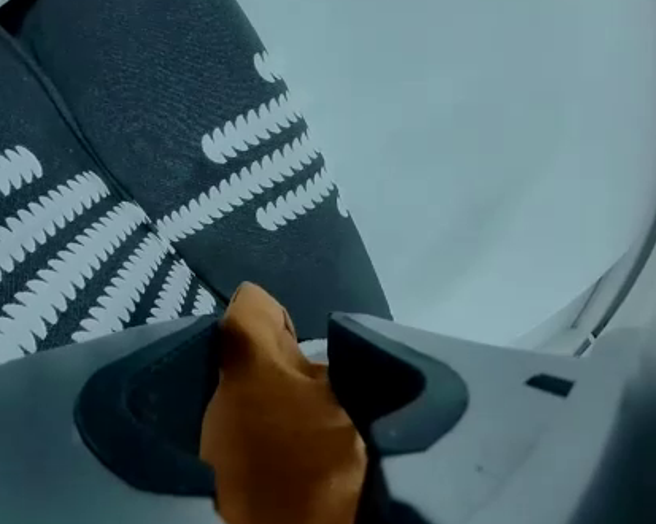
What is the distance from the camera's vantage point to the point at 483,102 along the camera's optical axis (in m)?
0.386

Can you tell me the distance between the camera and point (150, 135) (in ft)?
0.728

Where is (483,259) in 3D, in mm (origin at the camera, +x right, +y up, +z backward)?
(463, -11, -694)

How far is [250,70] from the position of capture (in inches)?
9.06

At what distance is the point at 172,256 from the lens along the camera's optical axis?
337 millimetres

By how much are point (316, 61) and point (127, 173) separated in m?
0.338

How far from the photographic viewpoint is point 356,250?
0.508 meters

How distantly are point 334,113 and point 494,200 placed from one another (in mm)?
466

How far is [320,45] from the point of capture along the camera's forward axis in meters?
0.273

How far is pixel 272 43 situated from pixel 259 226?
29.3 cm

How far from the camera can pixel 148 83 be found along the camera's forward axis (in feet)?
0.601

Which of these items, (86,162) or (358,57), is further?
(358,57)

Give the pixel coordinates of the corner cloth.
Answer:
[283,434]

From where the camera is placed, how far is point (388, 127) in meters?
0.389

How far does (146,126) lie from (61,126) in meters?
0.126

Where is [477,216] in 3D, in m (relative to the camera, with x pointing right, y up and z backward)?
(0.379, 0.096, -0.576)

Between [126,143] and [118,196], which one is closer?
[126,143]
